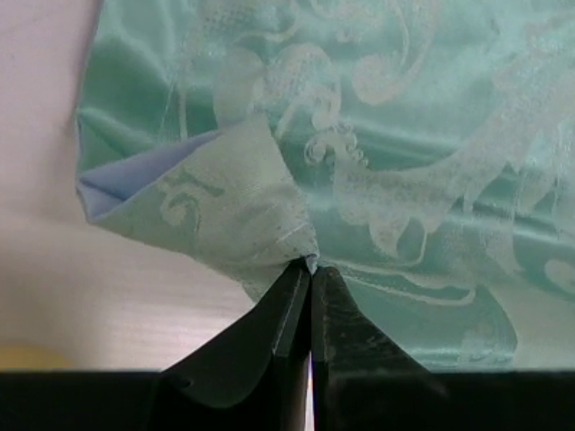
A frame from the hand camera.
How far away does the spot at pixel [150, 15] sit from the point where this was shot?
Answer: 19.3 centimeters
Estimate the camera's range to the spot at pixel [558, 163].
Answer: 25.4 centimeters
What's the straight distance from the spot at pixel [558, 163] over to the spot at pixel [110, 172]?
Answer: 19.6 centimeters
